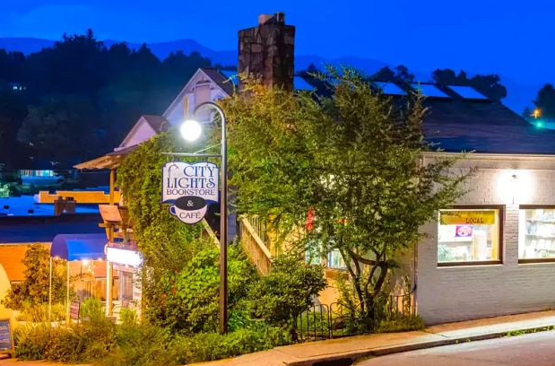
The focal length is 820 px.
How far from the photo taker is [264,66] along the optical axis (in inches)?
840

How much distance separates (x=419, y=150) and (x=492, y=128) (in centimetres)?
672

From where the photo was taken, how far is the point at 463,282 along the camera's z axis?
1715 centimetres

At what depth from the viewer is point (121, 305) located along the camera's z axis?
66.5ft

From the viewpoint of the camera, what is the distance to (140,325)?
1589 cm

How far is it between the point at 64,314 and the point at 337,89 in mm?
9617

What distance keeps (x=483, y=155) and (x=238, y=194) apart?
5283 millimetres

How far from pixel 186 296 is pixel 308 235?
8.63 ft

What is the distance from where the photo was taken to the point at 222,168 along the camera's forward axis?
602 inches

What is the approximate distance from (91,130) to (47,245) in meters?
55.6

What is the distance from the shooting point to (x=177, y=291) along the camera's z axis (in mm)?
15993

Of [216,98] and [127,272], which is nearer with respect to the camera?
[127,272]

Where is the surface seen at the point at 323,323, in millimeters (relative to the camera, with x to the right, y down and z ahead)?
(937, 2875, 16799)

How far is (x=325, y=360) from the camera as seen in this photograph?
551 inches

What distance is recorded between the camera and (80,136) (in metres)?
77.3

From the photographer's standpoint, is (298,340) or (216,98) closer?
(298,340)

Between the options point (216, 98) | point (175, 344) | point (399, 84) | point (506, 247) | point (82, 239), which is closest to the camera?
point (175, 344)

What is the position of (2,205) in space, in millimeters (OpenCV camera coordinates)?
(-21869, 1816, 65070)

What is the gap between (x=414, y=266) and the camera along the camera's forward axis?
16.6 m

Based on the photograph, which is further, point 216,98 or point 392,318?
point 216,98

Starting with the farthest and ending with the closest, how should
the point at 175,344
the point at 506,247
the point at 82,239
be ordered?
the point at 82,239 > the point at 506,247 > the point at 175,344

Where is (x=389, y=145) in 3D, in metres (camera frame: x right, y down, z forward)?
(2.16, -0.72, 15.80)

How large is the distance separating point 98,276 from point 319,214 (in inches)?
466
